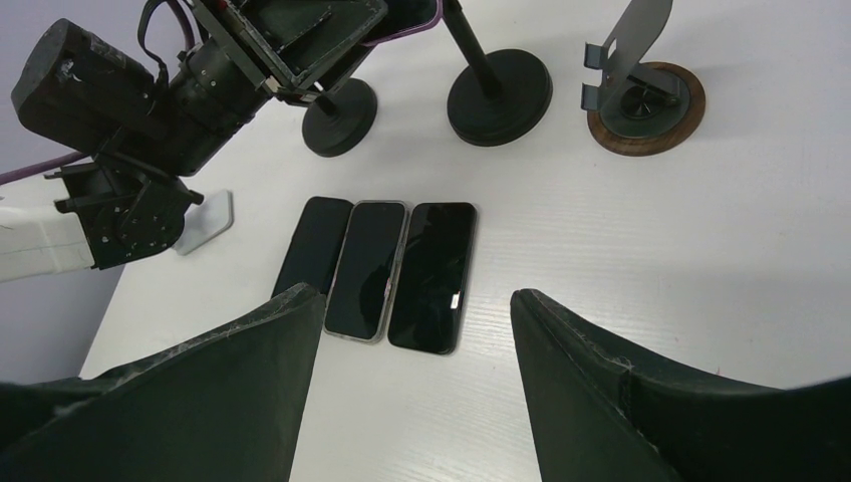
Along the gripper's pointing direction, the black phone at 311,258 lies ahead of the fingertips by nine inches.
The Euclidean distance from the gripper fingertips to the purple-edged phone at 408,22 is nine inches.
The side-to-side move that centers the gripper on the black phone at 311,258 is five inches left.
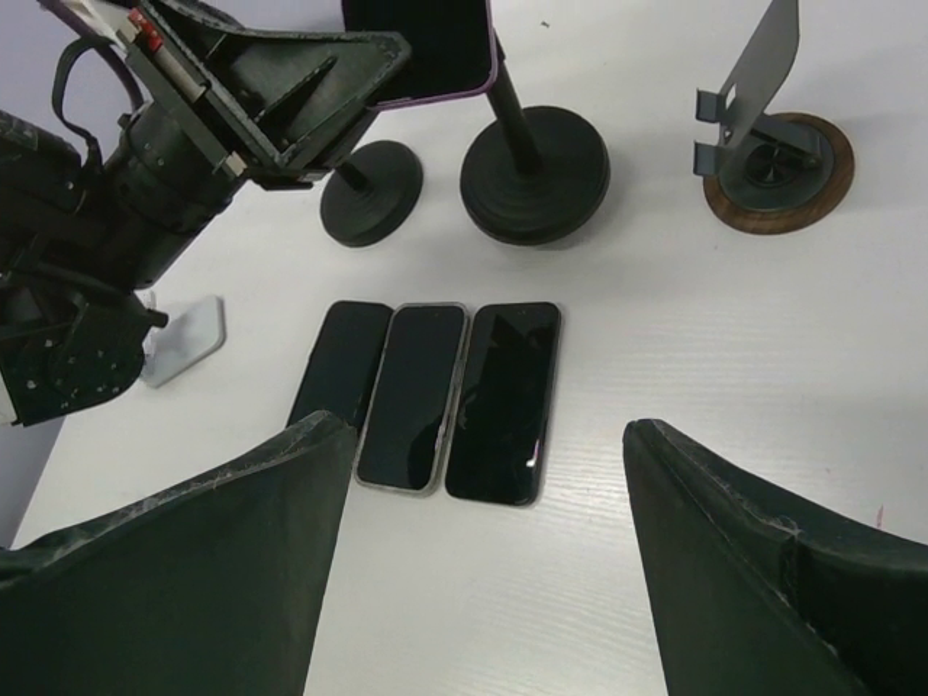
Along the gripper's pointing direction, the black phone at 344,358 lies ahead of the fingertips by ten inches.
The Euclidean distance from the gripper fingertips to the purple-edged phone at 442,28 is eight inches.
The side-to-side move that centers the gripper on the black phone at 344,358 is five inches left.
